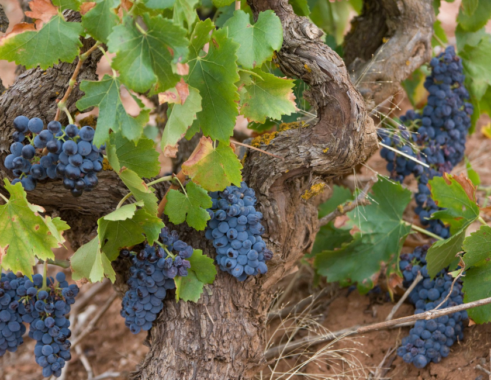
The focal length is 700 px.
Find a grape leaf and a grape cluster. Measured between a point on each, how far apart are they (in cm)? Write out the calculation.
Grape leaf: pixel (214, 79), depth ≈ 72.7 cm
Grape cluster: pixel (432, 134), depth ≈ 100.9 cm
Offset across the image ≈ 30.5 cm
Depth offset = 100.9 - 72.7 = 28.2 cm
Straight-line distance = sqrt(offset across the image^2 + depth offset^2) = sqrt(30.5^2 + 28.2^2) = 41.5 cm
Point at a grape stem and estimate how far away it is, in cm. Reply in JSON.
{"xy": [73, 83], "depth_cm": 70.8}
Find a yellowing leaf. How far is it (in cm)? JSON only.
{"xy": [213, 165], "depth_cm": 74.9}
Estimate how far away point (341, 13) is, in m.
1.215
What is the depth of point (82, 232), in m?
0.846
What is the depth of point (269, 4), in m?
0.808
